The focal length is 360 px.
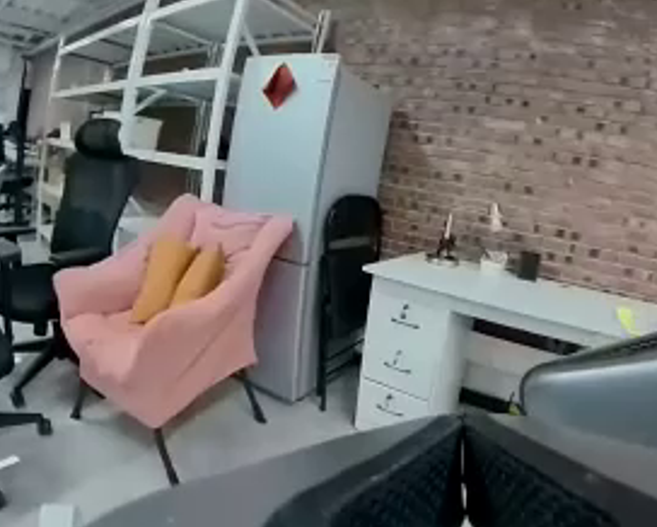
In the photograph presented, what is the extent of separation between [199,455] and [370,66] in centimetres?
205.2

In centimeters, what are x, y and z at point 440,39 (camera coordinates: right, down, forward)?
(52.9, -118.9, 165.3)

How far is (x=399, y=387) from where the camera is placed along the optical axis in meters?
1.410

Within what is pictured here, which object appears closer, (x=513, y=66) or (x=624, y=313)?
(x=624, y=313)

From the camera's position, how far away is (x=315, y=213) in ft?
4.943

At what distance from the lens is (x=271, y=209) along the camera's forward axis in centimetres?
159.6

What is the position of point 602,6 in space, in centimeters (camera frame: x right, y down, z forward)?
(121.0, -124.1, 113.3)

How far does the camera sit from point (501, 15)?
1441 millimetres

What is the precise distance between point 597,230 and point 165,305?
72.31 inches

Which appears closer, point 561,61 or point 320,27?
point 561,61

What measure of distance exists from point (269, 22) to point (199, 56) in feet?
3.443

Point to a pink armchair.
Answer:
(172, 308)

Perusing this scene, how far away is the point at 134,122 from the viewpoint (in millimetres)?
2340

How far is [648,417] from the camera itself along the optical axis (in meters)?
0.070

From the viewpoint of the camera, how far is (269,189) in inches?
62.71

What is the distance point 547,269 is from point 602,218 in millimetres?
358

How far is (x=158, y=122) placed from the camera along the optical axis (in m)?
2.529

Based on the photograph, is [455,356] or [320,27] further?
[320,27]
